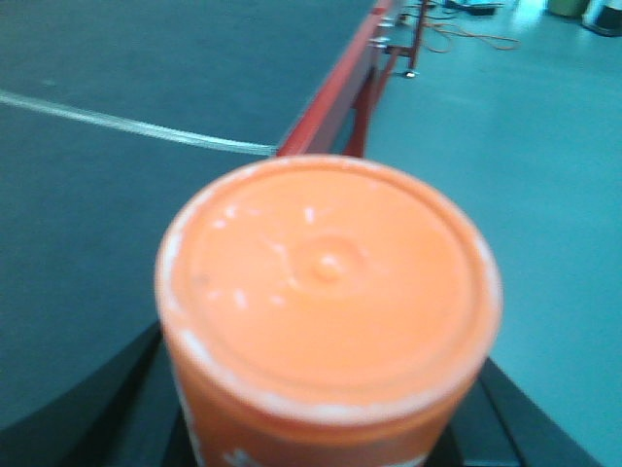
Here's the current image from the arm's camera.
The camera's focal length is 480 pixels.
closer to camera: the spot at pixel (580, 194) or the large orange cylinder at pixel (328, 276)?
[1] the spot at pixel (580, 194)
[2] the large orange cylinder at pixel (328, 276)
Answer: 2
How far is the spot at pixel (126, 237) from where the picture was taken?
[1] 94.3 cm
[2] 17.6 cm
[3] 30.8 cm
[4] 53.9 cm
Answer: 4
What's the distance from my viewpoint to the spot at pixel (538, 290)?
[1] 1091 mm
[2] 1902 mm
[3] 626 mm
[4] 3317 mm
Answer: 2
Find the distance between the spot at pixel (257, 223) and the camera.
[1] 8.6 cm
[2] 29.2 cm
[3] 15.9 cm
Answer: 1
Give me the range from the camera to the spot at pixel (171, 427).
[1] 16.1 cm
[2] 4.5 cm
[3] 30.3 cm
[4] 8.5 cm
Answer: 4
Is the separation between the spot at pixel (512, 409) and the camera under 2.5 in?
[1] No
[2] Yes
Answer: 1
